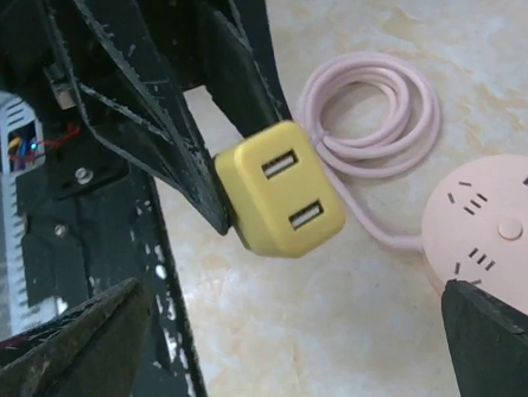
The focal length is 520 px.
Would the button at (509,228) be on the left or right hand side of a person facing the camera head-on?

Left.

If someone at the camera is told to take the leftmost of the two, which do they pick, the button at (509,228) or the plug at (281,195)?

The plug.

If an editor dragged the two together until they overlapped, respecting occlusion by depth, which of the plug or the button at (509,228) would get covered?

The button.

